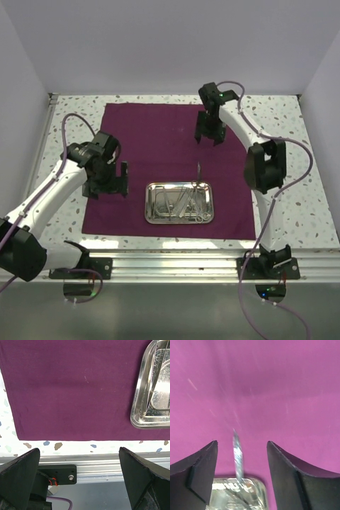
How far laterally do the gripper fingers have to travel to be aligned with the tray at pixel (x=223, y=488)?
4.5cm to the left

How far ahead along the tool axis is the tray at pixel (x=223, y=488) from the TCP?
1.2cm

